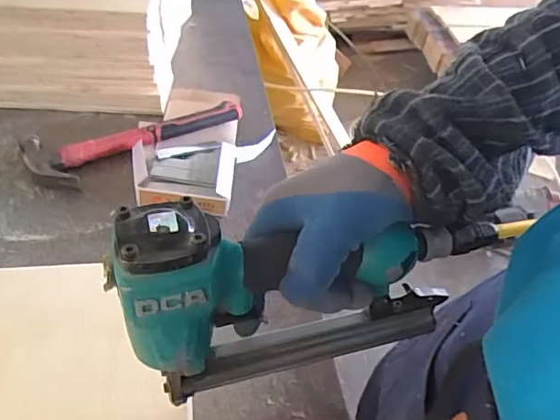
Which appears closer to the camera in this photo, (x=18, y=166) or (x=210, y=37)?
(x=18, y=166)

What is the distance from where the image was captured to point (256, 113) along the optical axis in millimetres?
864

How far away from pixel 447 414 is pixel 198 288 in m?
0.221

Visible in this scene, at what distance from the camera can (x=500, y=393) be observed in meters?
0.306

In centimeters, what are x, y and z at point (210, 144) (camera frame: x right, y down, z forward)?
(-10.8, -10.2, 79.3)

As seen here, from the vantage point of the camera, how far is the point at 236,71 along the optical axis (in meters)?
0.968

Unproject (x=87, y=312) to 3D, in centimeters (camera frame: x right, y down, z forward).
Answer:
(-16.6, 8.9, 44.2)

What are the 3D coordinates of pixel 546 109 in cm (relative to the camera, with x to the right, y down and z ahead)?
(18.3, -6.9, 35.6)

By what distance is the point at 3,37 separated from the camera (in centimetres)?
75.2

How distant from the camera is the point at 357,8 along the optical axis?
249.6 centimetres

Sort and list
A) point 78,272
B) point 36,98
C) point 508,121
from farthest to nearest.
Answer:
point 36,98 → point 78,272 → point 508,121

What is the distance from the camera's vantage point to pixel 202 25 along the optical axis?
1062 mm

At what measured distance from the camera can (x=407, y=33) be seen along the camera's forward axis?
2.527m

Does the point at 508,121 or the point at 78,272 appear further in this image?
the point at 78,272

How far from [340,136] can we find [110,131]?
4.167 feet

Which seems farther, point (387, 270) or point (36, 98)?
point (36, 98)

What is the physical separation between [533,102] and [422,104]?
0.287 feet

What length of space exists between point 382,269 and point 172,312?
14.1cm

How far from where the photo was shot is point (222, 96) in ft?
2.865

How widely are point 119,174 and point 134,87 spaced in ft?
0.520

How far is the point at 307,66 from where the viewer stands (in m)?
1.773

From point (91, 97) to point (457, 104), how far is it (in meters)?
0.667

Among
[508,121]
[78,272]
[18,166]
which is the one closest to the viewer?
[508,121]
